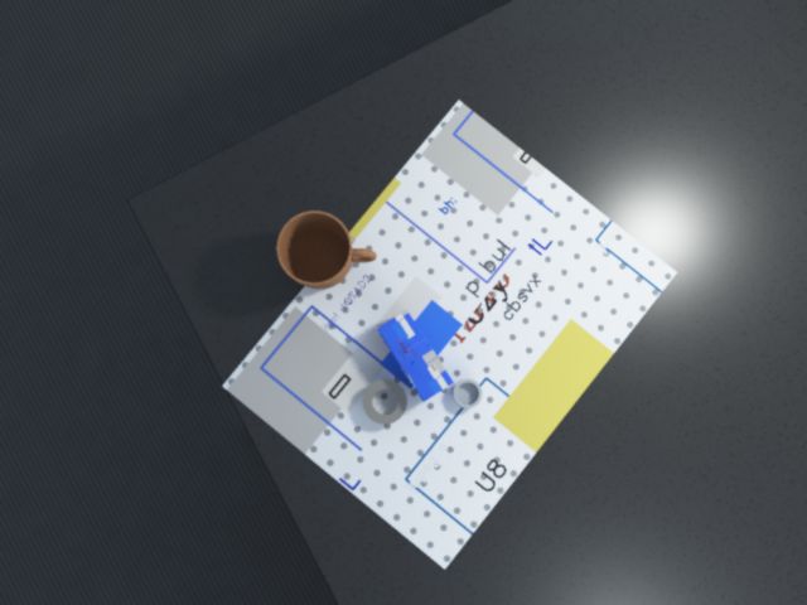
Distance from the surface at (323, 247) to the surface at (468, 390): 26.0 cm
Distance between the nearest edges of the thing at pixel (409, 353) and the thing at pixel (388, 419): 1.2 cm
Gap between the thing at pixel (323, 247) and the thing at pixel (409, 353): 7.3 cm
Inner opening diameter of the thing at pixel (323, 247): 8.3 cm
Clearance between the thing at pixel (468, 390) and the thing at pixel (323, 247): 18.5 cm
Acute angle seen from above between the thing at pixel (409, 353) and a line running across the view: 57°
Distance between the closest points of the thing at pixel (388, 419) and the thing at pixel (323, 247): 13.1 cm
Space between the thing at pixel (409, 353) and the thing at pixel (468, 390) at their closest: 0.5 cm
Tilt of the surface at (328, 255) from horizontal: 0°
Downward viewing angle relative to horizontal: 85°
